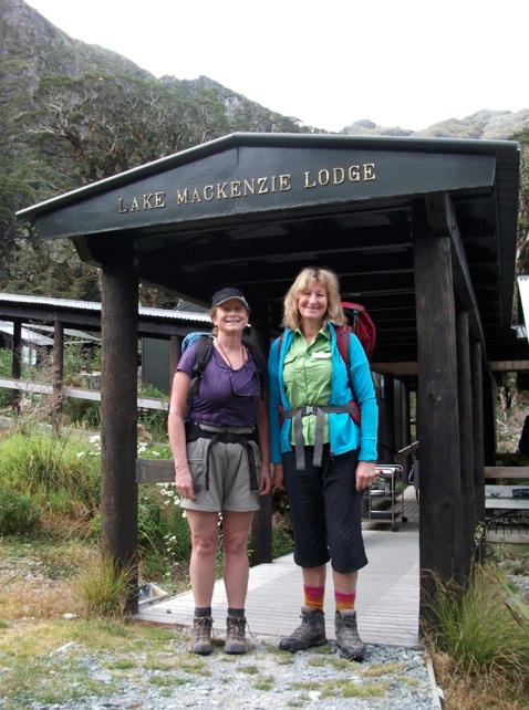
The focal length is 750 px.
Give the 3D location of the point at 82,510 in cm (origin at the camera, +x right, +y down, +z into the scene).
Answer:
(-185, 158, 762)

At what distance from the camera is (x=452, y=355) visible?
3.99 metres

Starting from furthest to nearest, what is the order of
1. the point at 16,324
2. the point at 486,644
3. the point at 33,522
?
1. the point at 16,324
2. the point at 33,522
3. the point at 486,644

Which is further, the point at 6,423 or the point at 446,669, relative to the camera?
the point at 6,423

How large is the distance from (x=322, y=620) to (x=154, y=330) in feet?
36.6

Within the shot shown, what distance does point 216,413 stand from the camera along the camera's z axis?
12.6ft

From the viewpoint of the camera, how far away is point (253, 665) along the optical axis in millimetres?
3594

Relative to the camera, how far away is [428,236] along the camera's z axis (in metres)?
4.10

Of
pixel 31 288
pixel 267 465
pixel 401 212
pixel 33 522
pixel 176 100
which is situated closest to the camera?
pixel 267 465

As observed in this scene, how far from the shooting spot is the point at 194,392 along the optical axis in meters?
3.85

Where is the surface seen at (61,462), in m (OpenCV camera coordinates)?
(-2.17, 1.15, 8.01)

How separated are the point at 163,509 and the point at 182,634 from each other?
3.17m

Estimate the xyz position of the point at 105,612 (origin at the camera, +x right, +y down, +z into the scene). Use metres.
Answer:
(-0.93, 1.50, 4.38)

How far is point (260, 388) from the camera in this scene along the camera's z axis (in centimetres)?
400

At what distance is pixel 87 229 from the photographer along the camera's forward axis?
15.2 ft

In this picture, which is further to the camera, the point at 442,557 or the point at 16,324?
the point at 16,324

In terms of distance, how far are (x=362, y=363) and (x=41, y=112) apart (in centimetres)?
3606

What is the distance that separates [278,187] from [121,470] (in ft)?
6.43

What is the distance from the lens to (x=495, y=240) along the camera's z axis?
528 cm

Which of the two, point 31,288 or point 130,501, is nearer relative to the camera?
point 130,501

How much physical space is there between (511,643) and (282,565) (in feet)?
11.0

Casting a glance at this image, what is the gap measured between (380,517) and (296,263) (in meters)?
5.93

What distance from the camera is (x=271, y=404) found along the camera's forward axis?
4.03m
